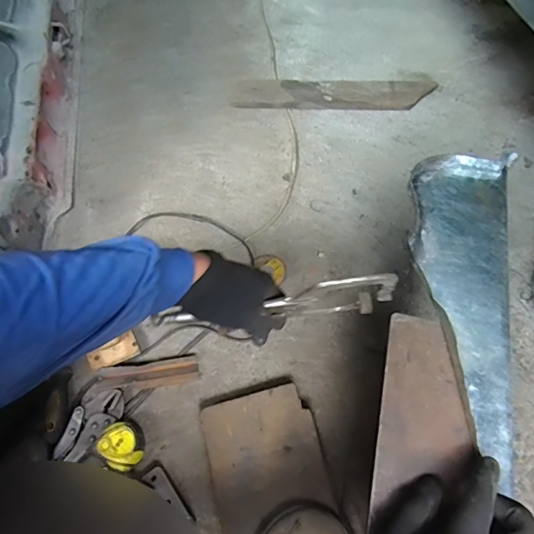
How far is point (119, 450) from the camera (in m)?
0.62
